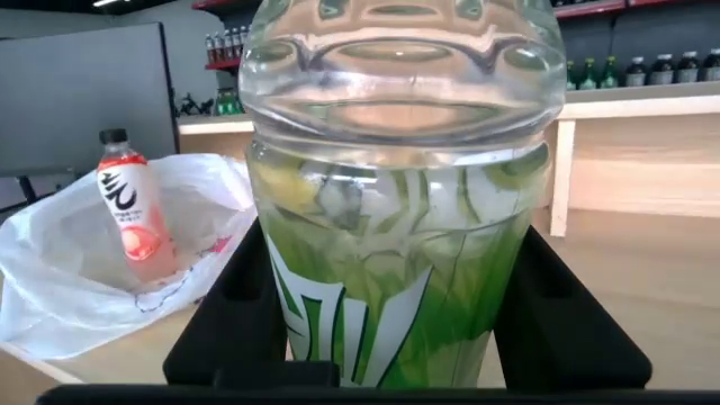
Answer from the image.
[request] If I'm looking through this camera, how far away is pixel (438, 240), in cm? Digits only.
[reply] 7.1
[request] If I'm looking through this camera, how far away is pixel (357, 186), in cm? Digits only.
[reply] 6.7
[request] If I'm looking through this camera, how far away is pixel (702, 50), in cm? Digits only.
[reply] 139.3
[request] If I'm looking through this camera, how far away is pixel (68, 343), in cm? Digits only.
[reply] 38.1
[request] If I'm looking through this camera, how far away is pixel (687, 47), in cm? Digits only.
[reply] 141.1
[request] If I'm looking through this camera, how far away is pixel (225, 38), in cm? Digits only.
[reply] 211.0
